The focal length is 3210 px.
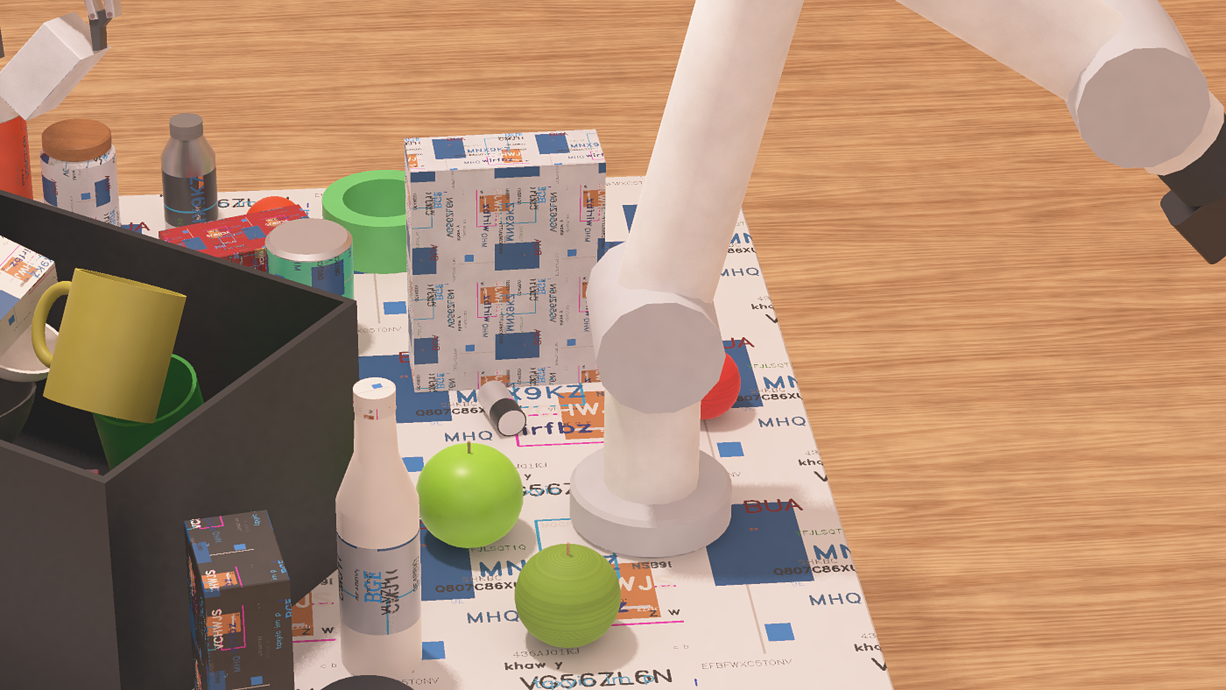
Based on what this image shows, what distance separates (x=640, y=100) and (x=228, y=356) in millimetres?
2191

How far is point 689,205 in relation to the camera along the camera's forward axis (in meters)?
2.38

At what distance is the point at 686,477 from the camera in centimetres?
250.3

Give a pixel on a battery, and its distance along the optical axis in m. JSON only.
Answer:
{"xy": [502, 408], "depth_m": 2.646}

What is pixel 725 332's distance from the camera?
2.81m

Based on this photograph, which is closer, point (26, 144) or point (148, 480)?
point (148, 480)

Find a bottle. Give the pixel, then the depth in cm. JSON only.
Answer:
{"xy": [188, 173], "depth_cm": 290.6}

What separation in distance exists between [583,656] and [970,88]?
2.42 meters

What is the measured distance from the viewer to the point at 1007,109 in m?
4.61

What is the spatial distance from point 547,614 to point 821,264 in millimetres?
1893

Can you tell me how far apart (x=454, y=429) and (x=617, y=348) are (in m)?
0.29

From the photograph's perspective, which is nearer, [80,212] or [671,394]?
[671,394]

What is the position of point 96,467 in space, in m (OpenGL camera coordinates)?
(-0.418, -0.099, -2.600)

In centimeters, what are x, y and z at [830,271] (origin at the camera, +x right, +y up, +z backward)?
(28.3, 9.5, -418.0)

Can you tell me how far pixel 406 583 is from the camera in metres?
2.32

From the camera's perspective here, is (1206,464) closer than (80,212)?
No

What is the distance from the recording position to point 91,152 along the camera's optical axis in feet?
9.47

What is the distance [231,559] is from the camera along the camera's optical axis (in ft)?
7.18

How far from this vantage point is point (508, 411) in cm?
264.2
